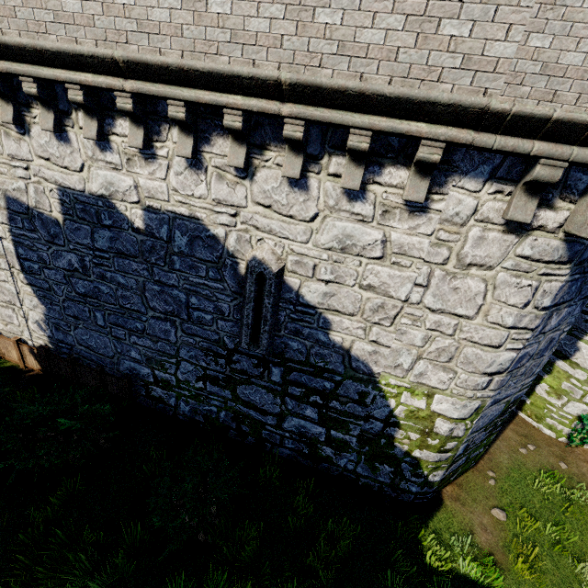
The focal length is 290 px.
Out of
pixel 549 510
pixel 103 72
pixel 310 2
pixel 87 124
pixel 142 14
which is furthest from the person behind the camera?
pixel 549 510

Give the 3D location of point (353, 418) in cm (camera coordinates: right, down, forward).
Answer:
(139, 293, 692)

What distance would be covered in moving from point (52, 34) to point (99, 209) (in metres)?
2.89

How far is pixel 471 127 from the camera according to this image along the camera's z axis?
3857 mm

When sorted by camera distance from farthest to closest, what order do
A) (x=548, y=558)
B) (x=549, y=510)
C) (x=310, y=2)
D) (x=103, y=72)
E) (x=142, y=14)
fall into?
(x=549, y=510) > (x=548, y=558) > (x=103, y=72) > (x=142, y=14) > (x=310, y=2)

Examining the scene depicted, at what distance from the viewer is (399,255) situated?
16.8 ft

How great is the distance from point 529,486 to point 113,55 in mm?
13866

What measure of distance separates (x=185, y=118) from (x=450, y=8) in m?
3.87

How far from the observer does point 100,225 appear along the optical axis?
660cm

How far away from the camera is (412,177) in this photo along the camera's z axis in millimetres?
4480

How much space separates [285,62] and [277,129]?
956 mm

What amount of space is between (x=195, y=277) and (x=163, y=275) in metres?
0.83

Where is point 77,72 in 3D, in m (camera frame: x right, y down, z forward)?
(-3.66, -3.75, 4.97)

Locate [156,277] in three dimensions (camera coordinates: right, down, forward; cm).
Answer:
(-317, -37, 678)

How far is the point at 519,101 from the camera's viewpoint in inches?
140

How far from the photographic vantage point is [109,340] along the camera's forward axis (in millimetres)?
8117

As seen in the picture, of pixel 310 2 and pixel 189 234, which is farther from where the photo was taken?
pixel 189 234

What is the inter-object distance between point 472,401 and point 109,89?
8.81 metres

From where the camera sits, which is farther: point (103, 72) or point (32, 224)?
point (32, 224)

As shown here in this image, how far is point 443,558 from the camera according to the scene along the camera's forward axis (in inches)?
257

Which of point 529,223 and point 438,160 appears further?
point 529,223

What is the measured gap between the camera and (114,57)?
4.53 meters

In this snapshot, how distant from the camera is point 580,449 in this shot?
32.7 ft
